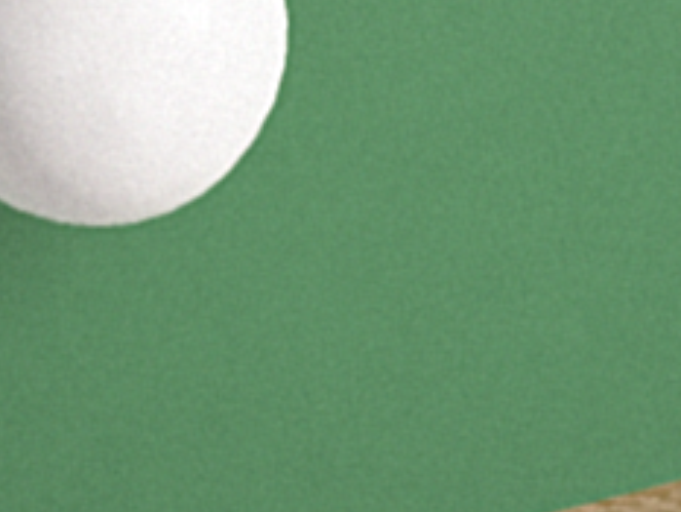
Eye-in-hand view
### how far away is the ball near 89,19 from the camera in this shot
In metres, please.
About 0.136 metres.

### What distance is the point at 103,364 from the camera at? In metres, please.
About 0.245 metres.

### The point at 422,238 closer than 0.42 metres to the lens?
Yes.

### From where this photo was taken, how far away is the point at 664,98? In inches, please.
About 10.3 inches.

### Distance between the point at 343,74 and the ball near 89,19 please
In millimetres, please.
About 98 millimetres.

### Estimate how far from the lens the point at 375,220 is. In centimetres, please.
About 25.1 centimetres.

